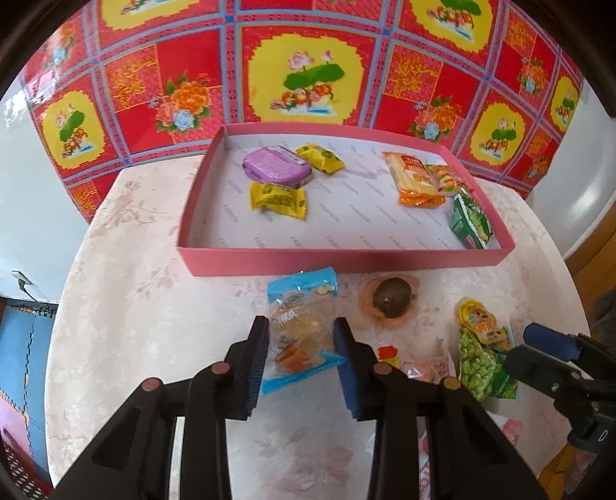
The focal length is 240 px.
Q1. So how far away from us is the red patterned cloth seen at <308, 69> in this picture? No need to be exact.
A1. Estimated at 172 mm.

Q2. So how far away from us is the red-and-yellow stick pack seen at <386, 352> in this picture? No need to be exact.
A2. Estimated at 121 mm.

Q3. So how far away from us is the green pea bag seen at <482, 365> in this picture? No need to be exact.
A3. Estimated at 101 mm.

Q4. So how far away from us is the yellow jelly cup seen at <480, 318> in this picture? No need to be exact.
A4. Estimated at 125 mm.

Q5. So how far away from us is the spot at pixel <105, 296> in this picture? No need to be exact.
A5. Estimated at 131 mm.

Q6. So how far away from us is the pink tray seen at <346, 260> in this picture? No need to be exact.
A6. Estimated at 141 mm.

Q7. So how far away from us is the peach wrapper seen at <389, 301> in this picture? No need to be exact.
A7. I'd say 138 mm.

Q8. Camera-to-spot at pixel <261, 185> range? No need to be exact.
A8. Its depth is about 181 mm.

